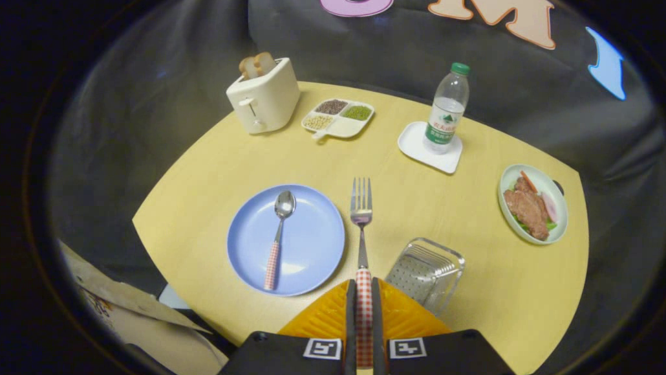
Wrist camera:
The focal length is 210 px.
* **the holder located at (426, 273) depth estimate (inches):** 10.5
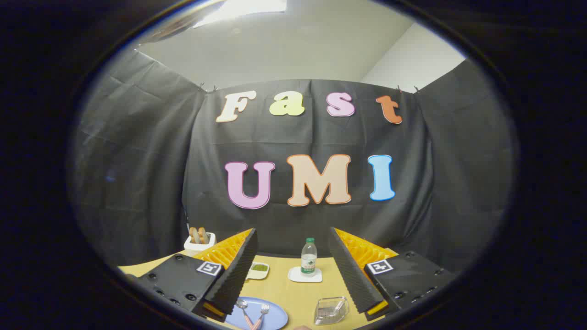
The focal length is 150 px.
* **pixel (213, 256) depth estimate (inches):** 3.1
